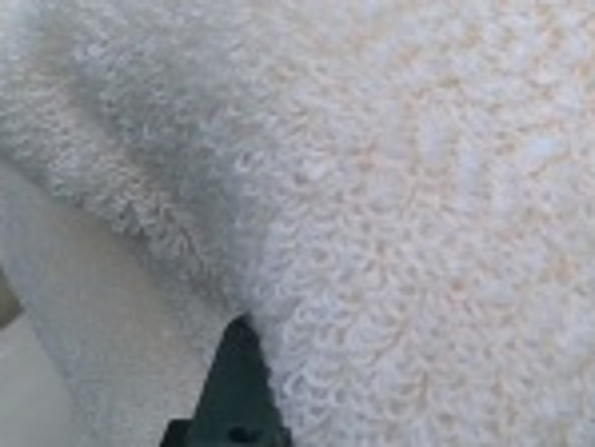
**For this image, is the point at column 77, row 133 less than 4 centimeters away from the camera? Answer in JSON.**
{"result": false}

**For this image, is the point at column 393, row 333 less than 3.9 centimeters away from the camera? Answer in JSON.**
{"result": false}

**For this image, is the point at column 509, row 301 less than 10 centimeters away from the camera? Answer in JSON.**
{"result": true}

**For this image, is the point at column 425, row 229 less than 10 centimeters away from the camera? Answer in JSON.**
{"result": true}

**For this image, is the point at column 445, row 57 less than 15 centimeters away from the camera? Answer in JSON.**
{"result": true}

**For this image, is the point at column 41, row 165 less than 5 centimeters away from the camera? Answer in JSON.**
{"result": false}

